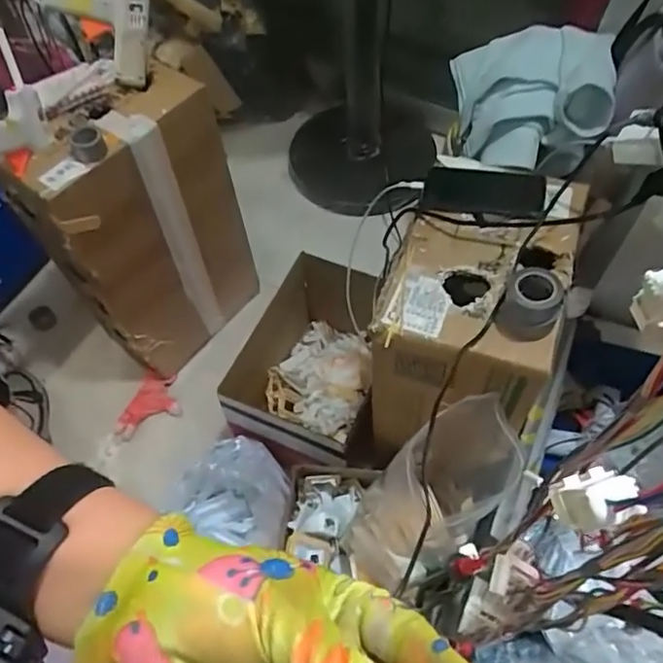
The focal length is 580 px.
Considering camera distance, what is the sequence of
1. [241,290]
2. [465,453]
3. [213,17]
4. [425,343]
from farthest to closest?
[213,17] → [241,290] → [465,453] → [425,343]

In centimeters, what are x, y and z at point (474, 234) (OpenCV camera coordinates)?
(19.4, -13.1, 78.2)

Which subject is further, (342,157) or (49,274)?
(342,157)

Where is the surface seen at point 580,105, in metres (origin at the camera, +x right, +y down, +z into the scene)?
(0.390, -0.354, 0.904)

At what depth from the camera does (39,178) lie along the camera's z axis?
84.6 centimetres

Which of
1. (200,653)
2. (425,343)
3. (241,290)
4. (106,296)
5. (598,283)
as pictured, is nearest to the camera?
(200,653)

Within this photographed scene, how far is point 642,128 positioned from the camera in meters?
0.655

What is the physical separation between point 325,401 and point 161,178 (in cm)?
53.7

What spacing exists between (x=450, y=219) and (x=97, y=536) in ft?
2.173

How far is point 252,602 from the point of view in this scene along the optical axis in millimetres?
207

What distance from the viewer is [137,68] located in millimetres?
991

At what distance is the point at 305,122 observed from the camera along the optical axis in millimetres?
1823

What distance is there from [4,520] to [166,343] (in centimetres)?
100.2

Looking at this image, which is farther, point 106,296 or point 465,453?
point 106,296

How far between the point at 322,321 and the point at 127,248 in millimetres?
469

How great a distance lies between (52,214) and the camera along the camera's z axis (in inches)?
35.08

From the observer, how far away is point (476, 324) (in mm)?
692

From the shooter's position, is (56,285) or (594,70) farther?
(56,285)

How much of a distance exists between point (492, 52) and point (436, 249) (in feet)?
1.742

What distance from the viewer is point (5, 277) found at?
1.368 m

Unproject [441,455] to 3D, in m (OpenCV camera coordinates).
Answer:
(0.170, 0.191, 0.889)

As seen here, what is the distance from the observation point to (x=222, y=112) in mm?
1788

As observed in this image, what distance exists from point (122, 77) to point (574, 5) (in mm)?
1014
